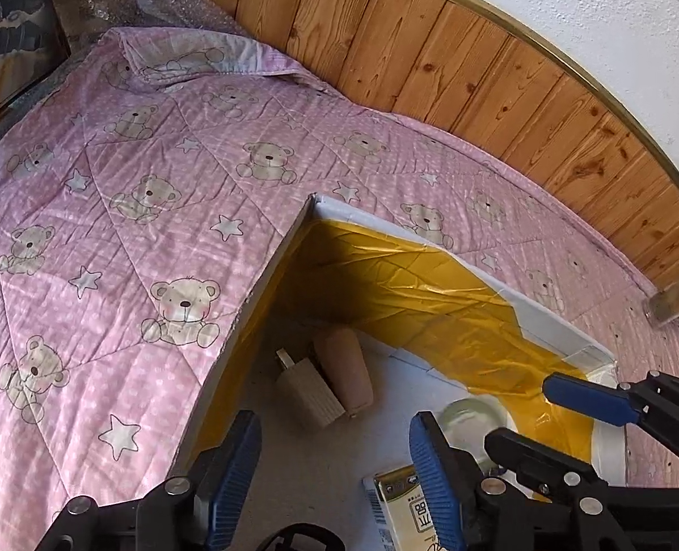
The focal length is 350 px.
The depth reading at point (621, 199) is 454mm.
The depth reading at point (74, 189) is 260mm.
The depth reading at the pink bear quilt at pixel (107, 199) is 268mm.
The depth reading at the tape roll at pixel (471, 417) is 252mm.
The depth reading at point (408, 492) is 184mm.
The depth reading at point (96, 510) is 55mm.
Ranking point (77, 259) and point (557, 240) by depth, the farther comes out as point (557, 240).
